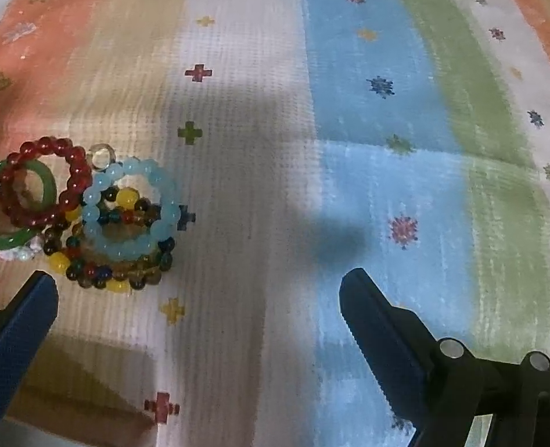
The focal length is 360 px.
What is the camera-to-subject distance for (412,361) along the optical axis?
7.7 centimetres

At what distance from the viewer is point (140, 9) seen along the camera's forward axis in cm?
26.4

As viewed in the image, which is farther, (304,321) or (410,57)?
(410,57)

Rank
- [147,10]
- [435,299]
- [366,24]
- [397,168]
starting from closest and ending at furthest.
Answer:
[435,299], [397,168], [147,10], [366,24]

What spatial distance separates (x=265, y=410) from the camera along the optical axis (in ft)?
0.587

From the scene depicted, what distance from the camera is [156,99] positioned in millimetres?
234

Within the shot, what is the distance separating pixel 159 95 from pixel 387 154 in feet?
0.551

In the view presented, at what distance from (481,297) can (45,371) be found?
284 mm

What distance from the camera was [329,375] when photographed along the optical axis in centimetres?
19.0

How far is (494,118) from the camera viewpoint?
0.880ft

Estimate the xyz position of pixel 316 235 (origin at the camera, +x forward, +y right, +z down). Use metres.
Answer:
(0.215, 0.025, 0.007)

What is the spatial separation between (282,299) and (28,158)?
19.9 centimetres

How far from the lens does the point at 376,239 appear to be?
0.719 ft

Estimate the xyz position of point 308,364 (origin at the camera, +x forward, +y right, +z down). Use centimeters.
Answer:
(19.1, 2.1, 7.9)

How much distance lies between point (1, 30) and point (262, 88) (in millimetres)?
279

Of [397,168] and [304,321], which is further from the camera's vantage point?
[397,168]

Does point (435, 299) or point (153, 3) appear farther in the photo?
point (153, 3)

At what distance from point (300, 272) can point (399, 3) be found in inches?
11.50

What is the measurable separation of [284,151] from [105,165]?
0.119 meters

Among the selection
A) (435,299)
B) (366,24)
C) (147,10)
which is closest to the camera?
(435,299)

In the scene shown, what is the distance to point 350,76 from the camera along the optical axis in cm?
25.8

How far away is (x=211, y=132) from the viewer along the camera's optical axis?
9.03 inches

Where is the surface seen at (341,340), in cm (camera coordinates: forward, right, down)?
(19.8, 4.0, 6.8)
